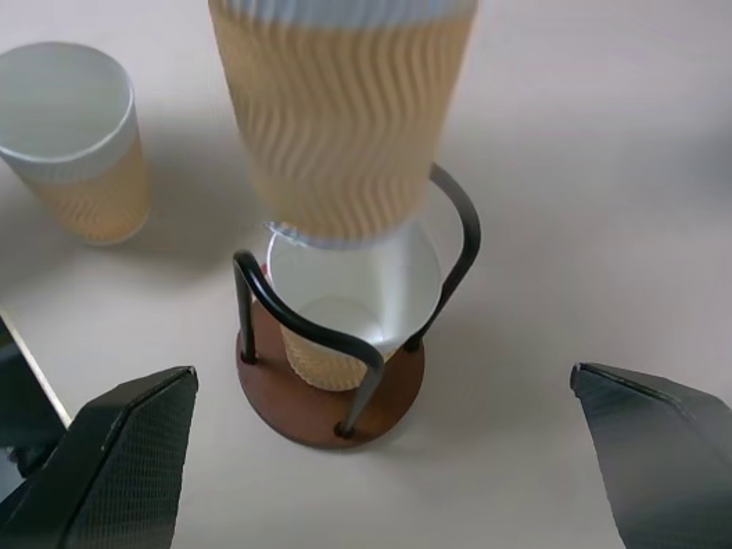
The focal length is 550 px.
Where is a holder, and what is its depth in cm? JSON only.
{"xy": [320, 419], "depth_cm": 28.6}
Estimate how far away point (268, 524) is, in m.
0.270
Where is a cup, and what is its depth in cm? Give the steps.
Position in the image: (53, 103)
Opposite edges: (23, 182), (130, 84)
Apparent span = sqrt((130 - 23)^2 + (182 - 84)^2) = 145 px
Real span ≈ 6.9 cm
Distance from the camera = focal length * real span / apparent span = 550 * 6.9 / 145 = 26.2 cm
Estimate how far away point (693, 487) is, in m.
0.070
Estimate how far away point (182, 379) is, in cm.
9.6
